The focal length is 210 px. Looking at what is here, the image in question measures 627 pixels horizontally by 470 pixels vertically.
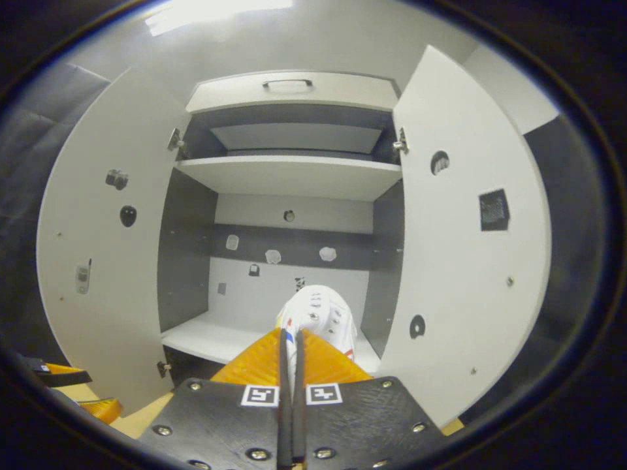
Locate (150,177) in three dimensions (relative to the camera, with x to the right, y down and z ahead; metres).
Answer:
(-0.307, -0.131, 0.297)

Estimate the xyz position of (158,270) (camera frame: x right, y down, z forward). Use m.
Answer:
(-0.326, 0.085, 0.349)

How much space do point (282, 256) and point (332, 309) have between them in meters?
0.471

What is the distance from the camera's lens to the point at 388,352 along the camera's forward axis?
0.305 meters

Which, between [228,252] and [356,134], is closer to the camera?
[356,134]

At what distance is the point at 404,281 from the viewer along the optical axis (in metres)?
0.324

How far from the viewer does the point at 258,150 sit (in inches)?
24.90

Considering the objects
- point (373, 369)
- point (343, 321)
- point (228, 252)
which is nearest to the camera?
point (343, 321)

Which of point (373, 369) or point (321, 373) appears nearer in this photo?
point (321, 373)

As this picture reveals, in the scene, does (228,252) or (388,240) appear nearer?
(388,240)

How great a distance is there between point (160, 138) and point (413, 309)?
22.70 inches

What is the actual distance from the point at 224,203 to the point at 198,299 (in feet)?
1.172

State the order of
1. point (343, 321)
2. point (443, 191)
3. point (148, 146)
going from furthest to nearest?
point (148, 146)
point (443, 191)
point (343, 321)

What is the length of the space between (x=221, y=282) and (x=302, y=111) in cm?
60.7

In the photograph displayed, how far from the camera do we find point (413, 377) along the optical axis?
0.198 metres

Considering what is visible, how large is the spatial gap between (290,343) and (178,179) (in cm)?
47.9

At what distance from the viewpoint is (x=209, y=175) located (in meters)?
0.463

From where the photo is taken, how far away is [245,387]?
5.8cm

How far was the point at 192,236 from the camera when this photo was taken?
0.501 m

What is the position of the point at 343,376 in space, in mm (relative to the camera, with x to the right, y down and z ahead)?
(17, 75, 78)

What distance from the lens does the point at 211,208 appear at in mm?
601

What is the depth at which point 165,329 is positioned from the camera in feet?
1.170

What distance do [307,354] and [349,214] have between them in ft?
1.881
